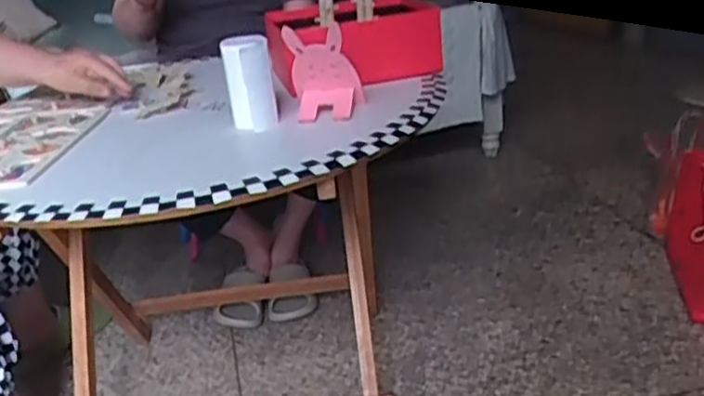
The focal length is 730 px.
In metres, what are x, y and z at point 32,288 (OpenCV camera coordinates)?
(-0.670, 0.190, 1.537)

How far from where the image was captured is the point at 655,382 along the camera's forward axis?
1.309m

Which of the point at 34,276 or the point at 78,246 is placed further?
the point at 34,276

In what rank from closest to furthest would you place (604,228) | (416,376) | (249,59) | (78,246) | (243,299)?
(249,59) < (78,246) < (416,376) < (243,299) < (604,228)

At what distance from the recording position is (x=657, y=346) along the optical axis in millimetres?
1419

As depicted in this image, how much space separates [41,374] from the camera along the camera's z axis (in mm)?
1602

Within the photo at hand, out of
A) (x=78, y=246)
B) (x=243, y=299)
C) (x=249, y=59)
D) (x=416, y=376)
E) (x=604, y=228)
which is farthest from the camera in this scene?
(x=604, y=228)

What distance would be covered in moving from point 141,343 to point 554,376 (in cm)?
86.1

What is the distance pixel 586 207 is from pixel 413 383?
0.997m

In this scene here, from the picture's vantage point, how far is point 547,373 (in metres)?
1.363

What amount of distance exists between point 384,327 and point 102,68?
791mm

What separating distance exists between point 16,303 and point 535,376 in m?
1.064

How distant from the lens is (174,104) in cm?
116.6

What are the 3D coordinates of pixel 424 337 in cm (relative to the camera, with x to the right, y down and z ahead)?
(15.0, 28.7, 150.9)

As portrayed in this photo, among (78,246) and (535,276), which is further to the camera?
(535,276)

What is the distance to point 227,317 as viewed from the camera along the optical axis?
1621 millimetres

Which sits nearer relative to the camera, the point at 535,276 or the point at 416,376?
the point at 416,376

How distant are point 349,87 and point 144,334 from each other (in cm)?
82.6

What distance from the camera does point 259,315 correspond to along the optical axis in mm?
1634

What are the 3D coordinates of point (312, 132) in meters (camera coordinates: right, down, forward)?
(-0.057, -0.095, 1.064)

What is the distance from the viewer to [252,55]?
3.175 feet

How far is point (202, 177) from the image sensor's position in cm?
102.0

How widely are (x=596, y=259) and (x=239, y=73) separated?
1170mm
